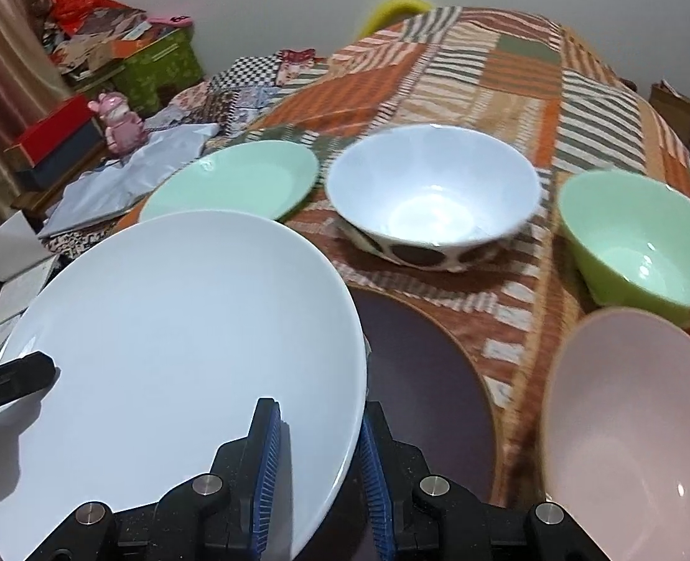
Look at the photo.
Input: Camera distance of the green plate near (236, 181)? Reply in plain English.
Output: It's 38.3 centimeters away.
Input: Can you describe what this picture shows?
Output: A black gripper holds a white plate by its edge above a patterned cloth set with several plates and bowls in different colours.
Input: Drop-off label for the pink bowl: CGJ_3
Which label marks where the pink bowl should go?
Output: The pink bowl should go to CGJ_3.
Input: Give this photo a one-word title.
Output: Tableware
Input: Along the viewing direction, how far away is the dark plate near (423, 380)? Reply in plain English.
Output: It's roughly 17.1 centimeters from the lens.
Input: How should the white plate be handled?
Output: Gently, with a steady grip.
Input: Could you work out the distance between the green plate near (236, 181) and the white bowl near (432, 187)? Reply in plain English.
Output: About 20.3 centimeters, straight-line.
